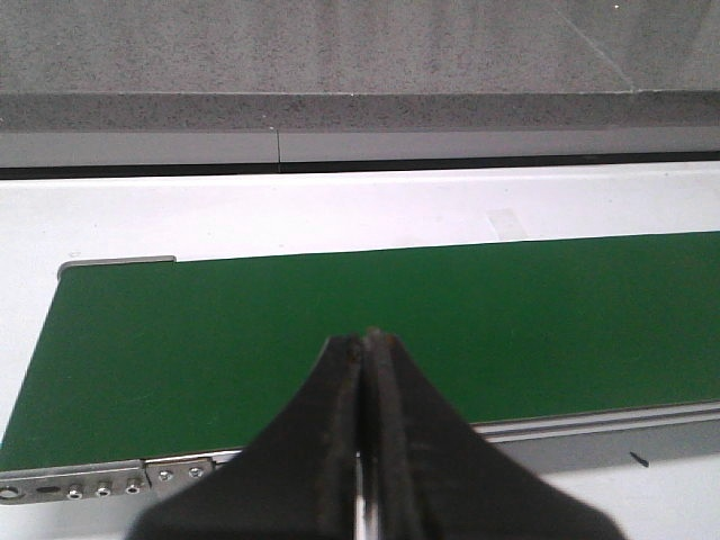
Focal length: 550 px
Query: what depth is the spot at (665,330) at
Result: 37.3 centimeters
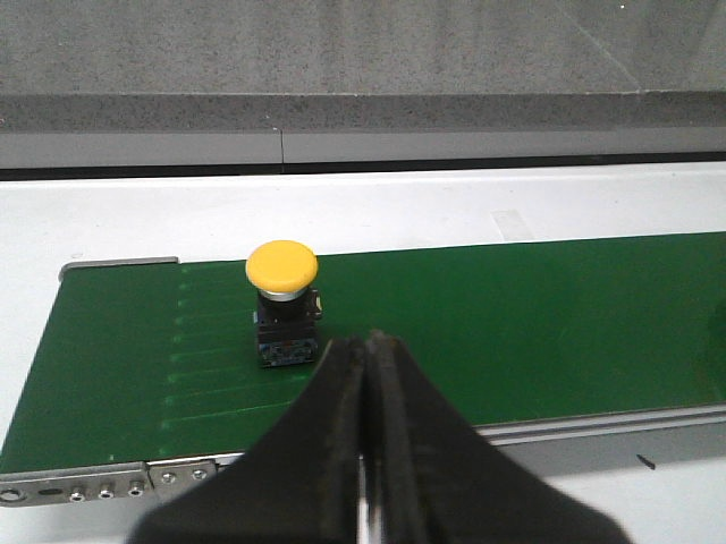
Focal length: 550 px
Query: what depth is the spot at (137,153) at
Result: 56.9 centimeters
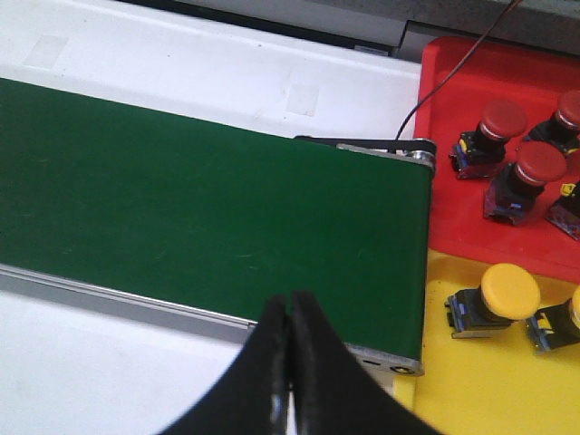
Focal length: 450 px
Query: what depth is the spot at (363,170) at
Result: 34.5 centimeters
